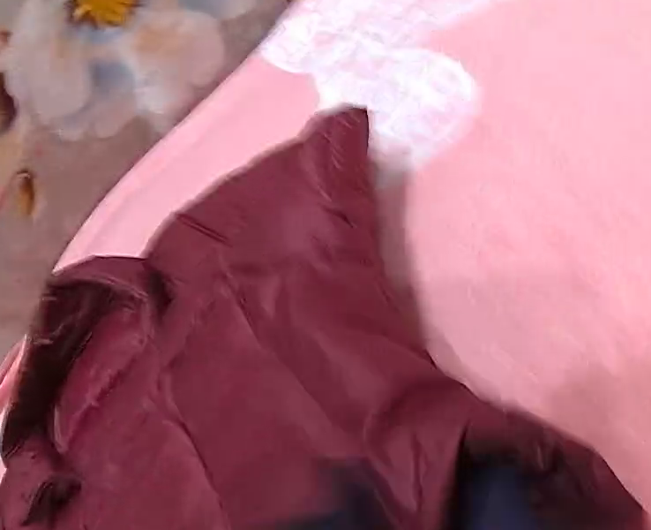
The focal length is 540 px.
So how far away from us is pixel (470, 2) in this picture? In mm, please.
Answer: Depth: 268 millimetres.
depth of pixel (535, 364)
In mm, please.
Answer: 140 millimetres.
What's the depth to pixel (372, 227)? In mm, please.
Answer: 177 millimetres or so.
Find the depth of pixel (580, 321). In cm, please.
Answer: Approximately 13.6 centimetres.
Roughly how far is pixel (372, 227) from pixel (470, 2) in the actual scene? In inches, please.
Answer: Just about 6.8 inches.
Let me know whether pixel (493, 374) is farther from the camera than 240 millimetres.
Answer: no
